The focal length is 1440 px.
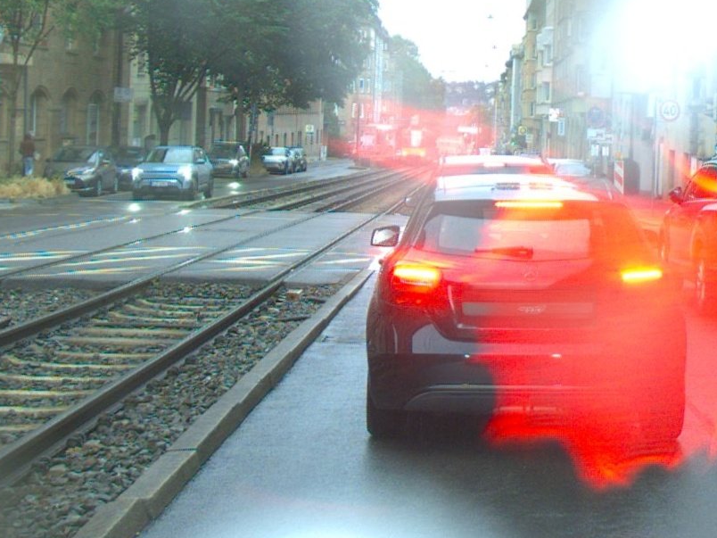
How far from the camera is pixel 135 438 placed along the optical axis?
324 inches

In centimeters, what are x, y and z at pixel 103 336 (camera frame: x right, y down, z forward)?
(-223, 56, 1314)

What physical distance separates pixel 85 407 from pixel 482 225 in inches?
133

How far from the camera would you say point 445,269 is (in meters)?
7.57

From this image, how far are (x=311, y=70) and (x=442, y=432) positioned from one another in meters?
71.0

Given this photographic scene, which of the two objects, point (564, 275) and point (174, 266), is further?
point (174, 266)

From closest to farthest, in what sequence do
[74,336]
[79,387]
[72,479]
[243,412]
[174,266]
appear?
[72,479], [243,412], [79,387], [74,336], [174,266]

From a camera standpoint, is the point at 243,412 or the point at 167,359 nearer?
the point at 243,412

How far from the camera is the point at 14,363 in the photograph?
11.6 metres

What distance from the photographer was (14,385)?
1048 centimetres

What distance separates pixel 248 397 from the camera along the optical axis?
892cm

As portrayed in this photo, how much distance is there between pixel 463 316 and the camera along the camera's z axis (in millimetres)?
7588

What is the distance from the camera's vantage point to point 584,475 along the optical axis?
7.47 m

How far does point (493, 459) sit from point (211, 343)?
495 cm

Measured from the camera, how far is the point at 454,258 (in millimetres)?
7593

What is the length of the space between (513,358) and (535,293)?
1.13ft

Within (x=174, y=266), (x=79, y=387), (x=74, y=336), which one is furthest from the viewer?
(x=174, y=266)

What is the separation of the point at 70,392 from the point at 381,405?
357 centimetres

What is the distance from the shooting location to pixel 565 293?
7.50 metres

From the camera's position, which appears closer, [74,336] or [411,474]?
[411,474]

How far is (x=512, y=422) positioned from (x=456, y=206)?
1.12m

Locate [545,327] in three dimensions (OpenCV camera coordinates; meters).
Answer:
(0.98, 0.30, 7.53)

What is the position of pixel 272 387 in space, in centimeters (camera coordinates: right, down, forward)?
(-56, 75, 976)
